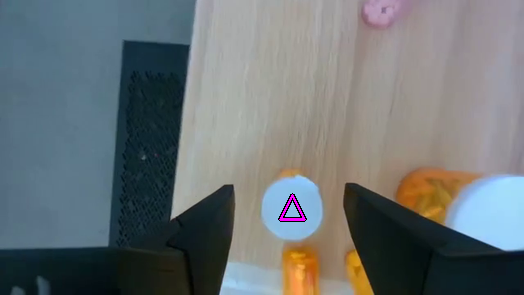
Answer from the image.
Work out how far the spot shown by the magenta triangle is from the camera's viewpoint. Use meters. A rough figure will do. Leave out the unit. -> 0.11
